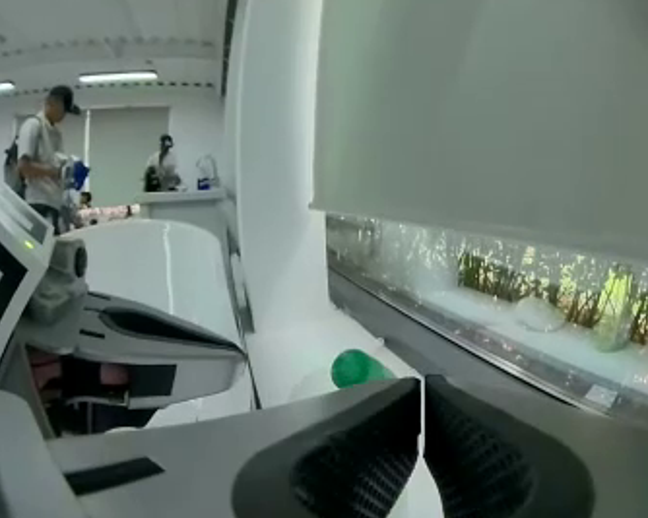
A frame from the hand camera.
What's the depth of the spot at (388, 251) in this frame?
about 106.6 cm
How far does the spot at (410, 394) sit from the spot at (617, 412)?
about 42.5 cm
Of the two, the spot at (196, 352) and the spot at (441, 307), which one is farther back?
the spot at (441, 307)
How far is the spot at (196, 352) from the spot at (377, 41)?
about 45.7 cm
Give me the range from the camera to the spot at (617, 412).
about 25.0 cm
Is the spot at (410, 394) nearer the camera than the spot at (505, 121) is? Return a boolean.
true
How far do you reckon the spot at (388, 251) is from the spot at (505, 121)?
about 88.4 cm
